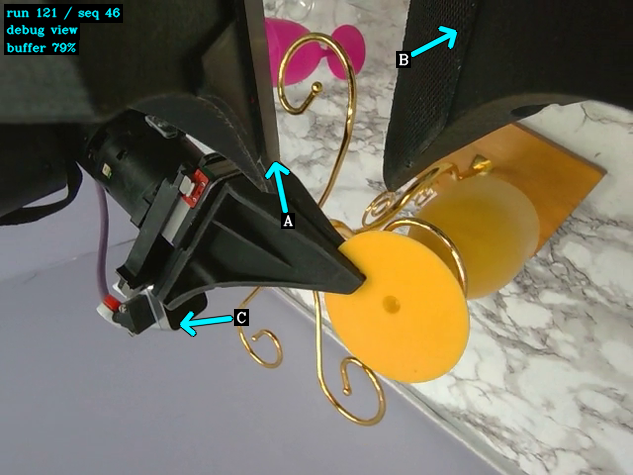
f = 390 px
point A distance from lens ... 13.6 centimeters
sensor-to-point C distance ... 28.0 centimeters
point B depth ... 7.4 centimeters
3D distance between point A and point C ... 18.8 centimeters
